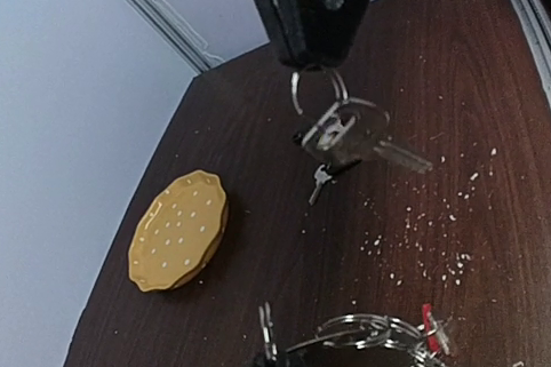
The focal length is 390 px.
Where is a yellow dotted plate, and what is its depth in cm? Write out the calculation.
Location: (178, 233)
Edge pixels: (141, 289), (218, 177)
Size in the image = √((218 − 141)² + (289 − 177)²) = 136 px
Actual size ≈ 19.2 cm
Distance = focal length × actual size / size in the image = 390 × 19.2 / 136 = 55.1 cm
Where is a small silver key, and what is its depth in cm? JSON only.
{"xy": [321, 174], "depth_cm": 45.0}
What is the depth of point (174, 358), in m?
0.413
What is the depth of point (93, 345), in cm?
51.9
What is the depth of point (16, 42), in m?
0.573
